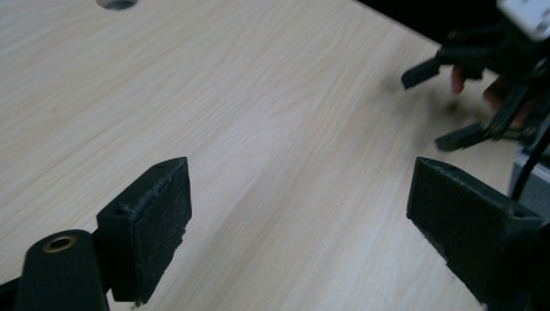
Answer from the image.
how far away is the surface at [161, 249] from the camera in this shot roughly 3.0 in
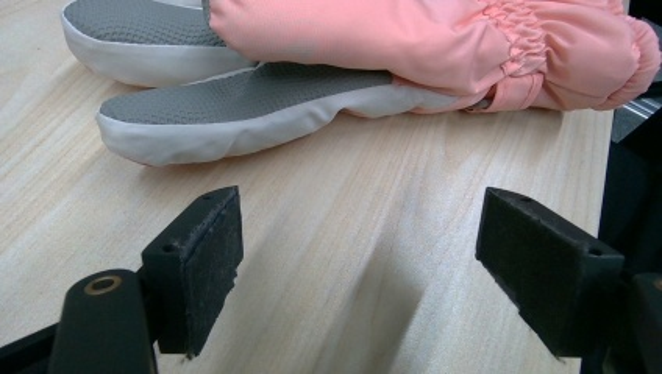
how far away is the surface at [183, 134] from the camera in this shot roughly 4.1 in
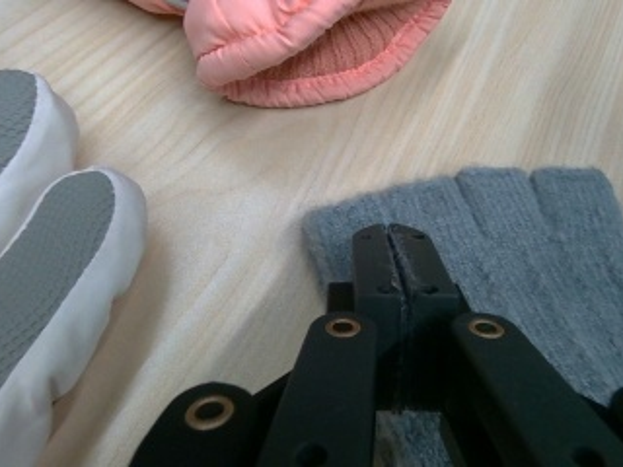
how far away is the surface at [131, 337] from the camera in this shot roughly 4.5 in
